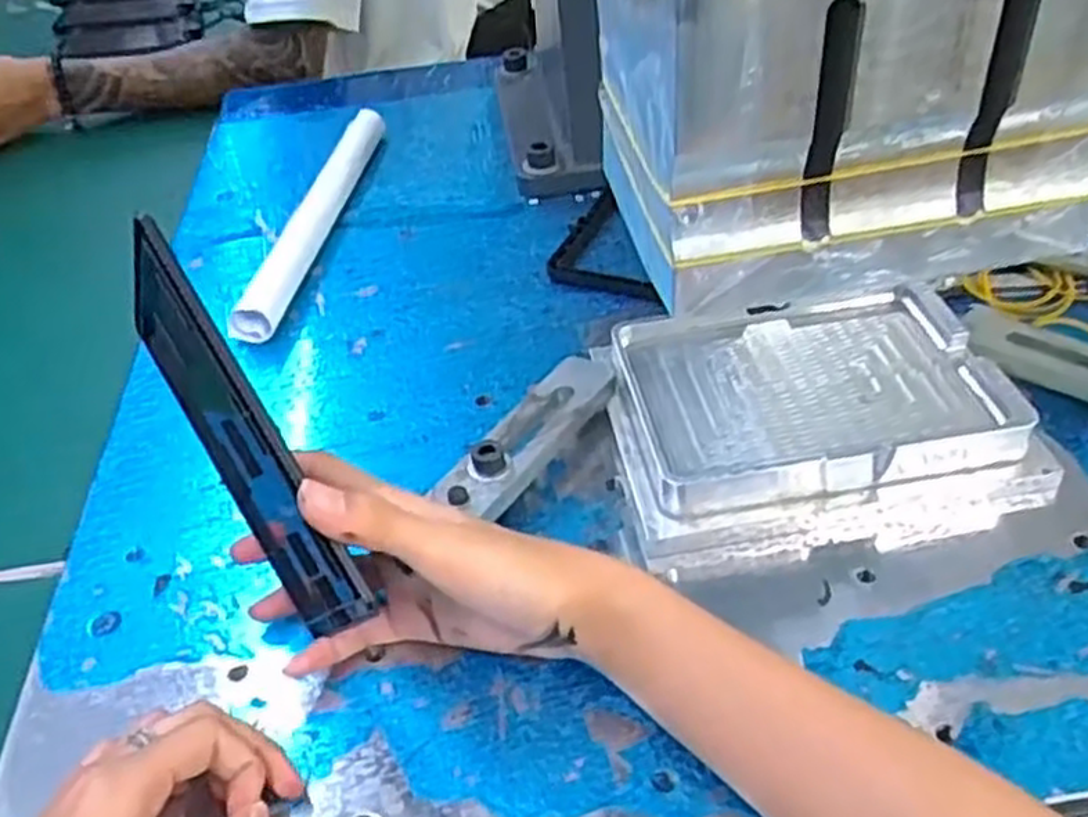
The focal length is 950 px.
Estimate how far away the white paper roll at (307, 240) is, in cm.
69.7
